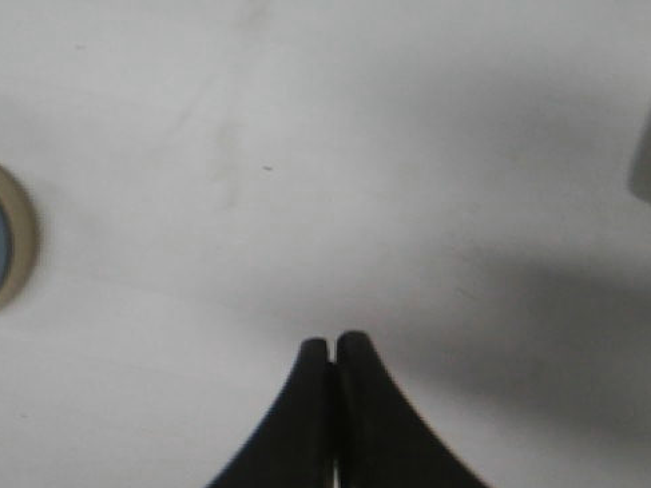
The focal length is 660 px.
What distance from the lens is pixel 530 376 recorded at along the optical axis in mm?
243

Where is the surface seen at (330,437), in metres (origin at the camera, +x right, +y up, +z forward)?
(0.001, -0.025, 0.087)

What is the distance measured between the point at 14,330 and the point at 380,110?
15.9 cm

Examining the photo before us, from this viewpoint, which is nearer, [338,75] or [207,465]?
[338,75]

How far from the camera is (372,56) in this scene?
0.742 ft

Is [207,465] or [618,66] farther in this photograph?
[207,465]

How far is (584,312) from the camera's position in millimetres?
238

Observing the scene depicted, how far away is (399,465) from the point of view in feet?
0.248

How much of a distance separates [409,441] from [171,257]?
0.176 m

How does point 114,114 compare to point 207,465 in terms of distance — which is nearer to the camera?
point 114,114

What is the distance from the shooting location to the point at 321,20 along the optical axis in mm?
225

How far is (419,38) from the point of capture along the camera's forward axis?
22.4 cm

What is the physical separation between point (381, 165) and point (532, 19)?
7.1 cm

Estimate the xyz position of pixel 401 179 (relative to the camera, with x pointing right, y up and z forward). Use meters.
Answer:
(0.027, 0.023, 0.233)

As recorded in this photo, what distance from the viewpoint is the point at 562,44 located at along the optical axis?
22.1cm

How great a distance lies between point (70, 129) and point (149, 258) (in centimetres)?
5.4

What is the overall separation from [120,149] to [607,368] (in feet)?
0.631

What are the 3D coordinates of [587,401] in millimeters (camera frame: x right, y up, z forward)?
(95, -57, 243)

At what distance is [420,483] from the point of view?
7.2 cm

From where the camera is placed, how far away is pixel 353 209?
0.236 metres

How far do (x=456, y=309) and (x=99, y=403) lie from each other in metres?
0.139
